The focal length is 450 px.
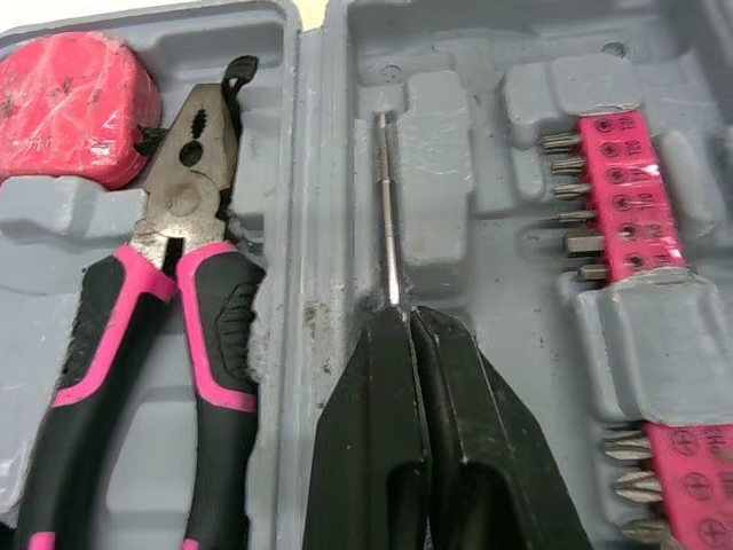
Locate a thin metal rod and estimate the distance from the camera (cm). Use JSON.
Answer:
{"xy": [389, 206], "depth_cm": 11.9}

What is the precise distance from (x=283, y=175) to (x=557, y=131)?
7.5cm

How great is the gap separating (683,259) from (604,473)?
51mm

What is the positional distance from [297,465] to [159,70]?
0.144m

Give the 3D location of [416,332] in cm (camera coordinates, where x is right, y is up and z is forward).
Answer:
(0.9, -1.1, 8.7)

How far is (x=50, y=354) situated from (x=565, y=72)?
0.515 feet

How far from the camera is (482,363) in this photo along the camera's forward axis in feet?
0.242

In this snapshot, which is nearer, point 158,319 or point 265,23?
point 158,319

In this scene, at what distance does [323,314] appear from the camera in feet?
0.348

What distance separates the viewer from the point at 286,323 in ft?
0.355

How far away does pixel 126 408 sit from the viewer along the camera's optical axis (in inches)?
4.53

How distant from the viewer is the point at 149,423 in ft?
0.367

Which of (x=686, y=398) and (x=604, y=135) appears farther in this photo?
(x=604, y=135)

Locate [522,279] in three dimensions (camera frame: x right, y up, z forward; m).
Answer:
(0.038, -0.001, 0.113)

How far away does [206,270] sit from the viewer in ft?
0.377

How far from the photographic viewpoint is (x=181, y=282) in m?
0.114

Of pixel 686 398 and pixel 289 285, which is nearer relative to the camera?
pixel 686 398

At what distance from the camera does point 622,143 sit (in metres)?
0.114
